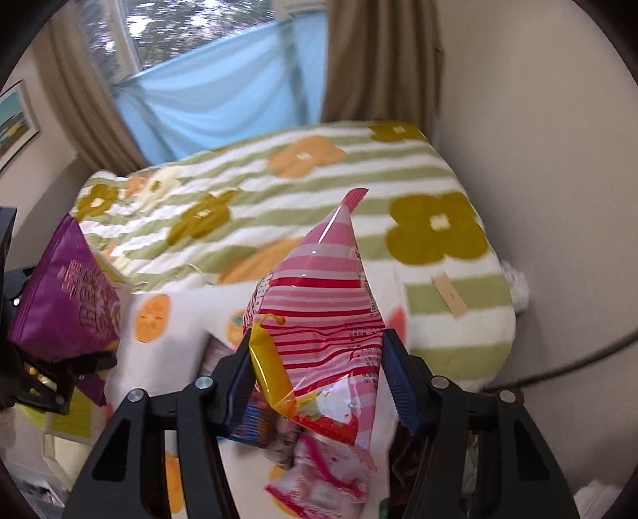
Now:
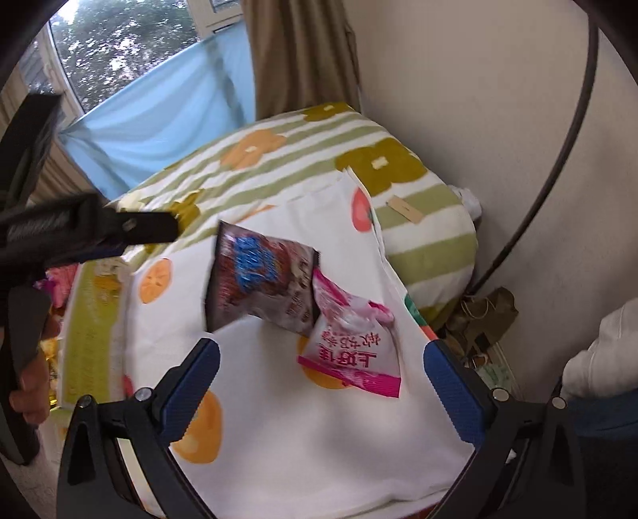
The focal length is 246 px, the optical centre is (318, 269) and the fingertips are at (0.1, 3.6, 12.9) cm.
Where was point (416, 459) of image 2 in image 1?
out of view
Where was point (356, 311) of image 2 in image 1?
[332, 483]
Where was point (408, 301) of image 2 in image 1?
[382, 505]
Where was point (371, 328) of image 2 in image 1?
[340, 506]
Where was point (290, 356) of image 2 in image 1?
[261, 479]
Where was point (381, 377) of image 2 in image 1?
out of view
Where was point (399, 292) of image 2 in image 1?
[379, 492]
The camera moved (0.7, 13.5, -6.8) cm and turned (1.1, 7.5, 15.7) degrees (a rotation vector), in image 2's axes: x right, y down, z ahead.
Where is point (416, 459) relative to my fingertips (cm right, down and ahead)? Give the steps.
In image 1: out of view, so can't triangulate
Depth ≈ 15.2 cm
Right of the camera ≈ 8.6 cm
Down from the camera ≈ 16.5 cm
From the fingertips = (right, down, depth) − fingertips = (8.6, 16.5, 15.2) − (0.1, 3.6, 12.9) = (8.5, 12.9, 2.3) cm
If I closed now, would that point be between the fingertips? no
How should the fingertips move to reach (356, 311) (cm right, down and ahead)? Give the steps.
In image 1: (332, 483)
Lens distortion: too large to triangulate
Depth ≈ 20.8 cm
Right of the camera = (x − centre x) × depth ÷ focal length = (356 − 318) × 20.8 ÷ 246 = 3.2 cm
Down from the camera = (y − centre y) × depth ÷ focal length = (311 − 269) × 20.8 ÷ 246 = 3.6 cm
From the fingertips = (right, down, depth) − fingertips = (3.2, 3.6, 20.8) − (0.1, 3.6, 12.9) = (3.1, 0.0, 7.9) cm
If I closed now, would that point be between the fingertips? no
